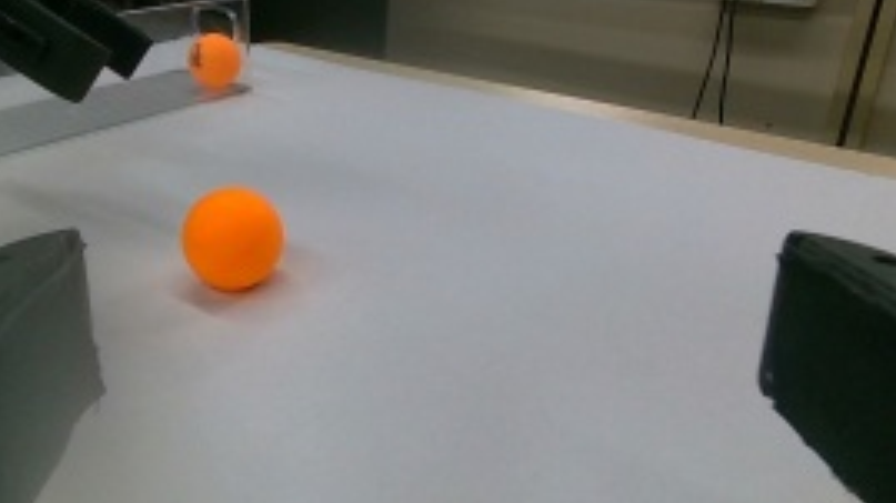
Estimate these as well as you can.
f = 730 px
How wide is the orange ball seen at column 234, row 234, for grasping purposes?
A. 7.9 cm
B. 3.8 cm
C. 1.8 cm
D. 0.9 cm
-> B.
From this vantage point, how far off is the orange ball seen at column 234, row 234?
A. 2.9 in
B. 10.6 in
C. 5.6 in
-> B.
